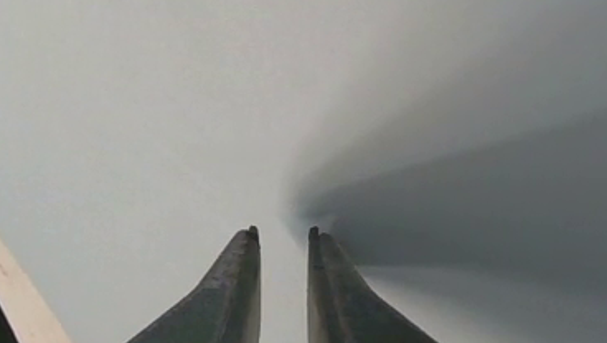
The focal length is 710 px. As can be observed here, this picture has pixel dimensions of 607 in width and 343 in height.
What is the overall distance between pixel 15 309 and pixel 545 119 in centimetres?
24.5

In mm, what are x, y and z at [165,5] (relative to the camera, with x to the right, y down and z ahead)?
(-30, -36, 153)

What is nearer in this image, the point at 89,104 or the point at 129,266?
the point at 89,104

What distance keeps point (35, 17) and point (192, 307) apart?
0.121m

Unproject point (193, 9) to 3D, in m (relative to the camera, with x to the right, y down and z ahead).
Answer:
(-0.023, -0.034, 0.149)

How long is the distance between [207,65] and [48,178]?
9.6 cm

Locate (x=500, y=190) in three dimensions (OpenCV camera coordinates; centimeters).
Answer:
(3.3, 0.3, 12.0)

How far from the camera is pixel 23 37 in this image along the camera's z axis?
0.648ft

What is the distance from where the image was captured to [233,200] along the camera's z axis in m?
0.167

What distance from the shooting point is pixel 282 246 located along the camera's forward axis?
0.534 ft

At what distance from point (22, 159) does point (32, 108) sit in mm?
25

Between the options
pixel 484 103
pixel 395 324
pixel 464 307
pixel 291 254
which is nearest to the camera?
pixel 395 324

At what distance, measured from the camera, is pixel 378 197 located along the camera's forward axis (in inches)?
5.43

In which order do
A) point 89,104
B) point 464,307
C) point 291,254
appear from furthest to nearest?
point 89,104 > point 291,254 > point 464,307

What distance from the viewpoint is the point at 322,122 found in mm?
139

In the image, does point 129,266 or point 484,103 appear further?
point 129,266

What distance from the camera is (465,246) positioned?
13.0 cm

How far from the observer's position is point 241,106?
15.1 cm

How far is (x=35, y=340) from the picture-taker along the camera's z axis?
0.287 m

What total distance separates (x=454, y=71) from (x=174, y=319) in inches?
2.32

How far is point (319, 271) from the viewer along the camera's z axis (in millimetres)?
122

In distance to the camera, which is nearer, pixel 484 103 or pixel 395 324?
pixel 395 324

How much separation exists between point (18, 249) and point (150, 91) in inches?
4.72
